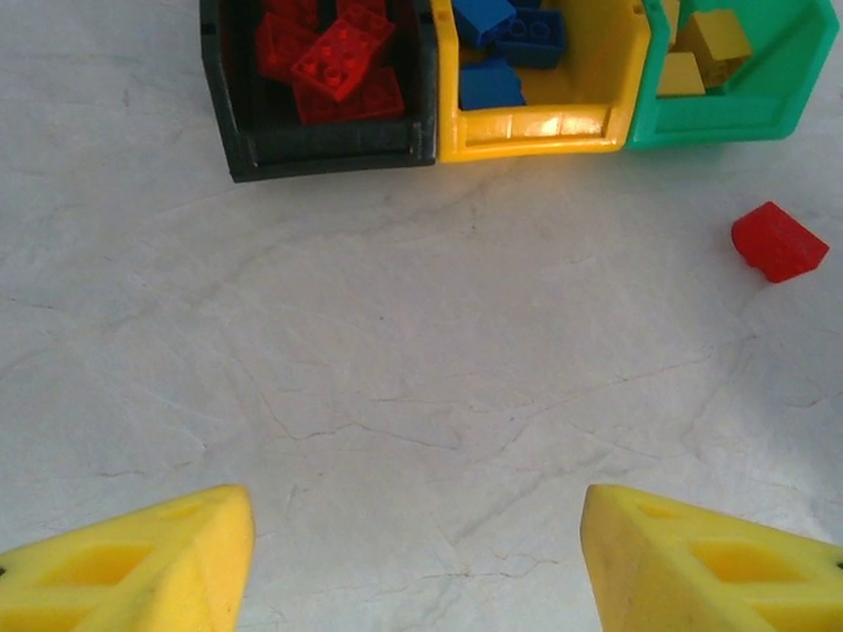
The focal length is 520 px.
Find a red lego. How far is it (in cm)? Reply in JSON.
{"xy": [771, 240], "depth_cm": 32.3}
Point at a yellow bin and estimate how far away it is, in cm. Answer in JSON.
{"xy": [589, 124], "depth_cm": 31.3}
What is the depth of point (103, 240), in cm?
30.6
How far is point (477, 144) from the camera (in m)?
0.31
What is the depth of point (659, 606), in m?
0.07
